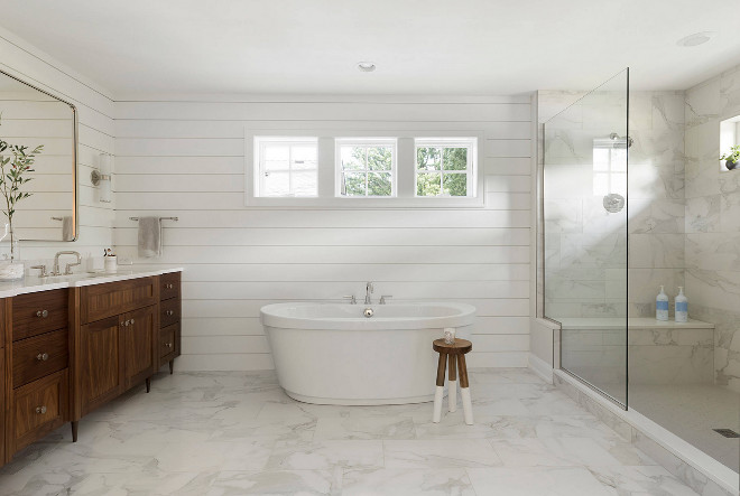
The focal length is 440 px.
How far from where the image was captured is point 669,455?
2.08 metres

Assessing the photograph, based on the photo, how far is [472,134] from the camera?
3742 millimetres

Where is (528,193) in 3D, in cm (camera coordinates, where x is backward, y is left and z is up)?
(-376, -135, 47)

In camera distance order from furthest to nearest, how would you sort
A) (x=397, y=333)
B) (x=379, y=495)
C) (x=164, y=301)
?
1. (x=164, y=301)
2. (x=397, y=333)
3. (x=379, y=495)

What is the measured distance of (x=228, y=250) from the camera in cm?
370

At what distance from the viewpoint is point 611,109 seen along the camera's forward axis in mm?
2691

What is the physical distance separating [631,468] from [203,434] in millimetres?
2235

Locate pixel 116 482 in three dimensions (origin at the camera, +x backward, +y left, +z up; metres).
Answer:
(-2.02, 1.16, -1.07)

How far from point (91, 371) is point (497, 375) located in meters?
2.85

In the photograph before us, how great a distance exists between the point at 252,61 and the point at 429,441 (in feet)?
8.87

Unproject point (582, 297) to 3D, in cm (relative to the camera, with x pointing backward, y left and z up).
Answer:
(-306, -147, -34)

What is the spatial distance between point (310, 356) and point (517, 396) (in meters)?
1.49

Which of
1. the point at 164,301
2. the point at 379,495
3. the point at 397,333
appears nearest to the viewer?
the point at 379,495

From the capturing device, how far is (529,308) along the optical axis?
3.78m

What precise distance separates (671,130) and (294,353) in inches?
137

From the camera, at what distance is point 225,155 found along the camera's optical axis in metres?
3.71

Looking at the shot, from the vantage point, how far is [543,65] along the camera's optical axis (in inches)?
125

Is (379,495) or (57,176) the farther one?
(57,176)

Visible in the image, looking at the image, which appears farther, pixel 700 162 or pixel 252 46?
pixel 700 162

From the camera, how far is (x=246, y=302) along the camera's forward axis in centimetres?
372

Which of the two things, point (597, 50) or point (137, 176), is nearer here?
point (597, 50)

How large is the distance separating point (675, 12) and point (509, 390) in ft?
8.43

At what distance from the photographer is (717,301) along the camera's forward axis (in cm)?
329
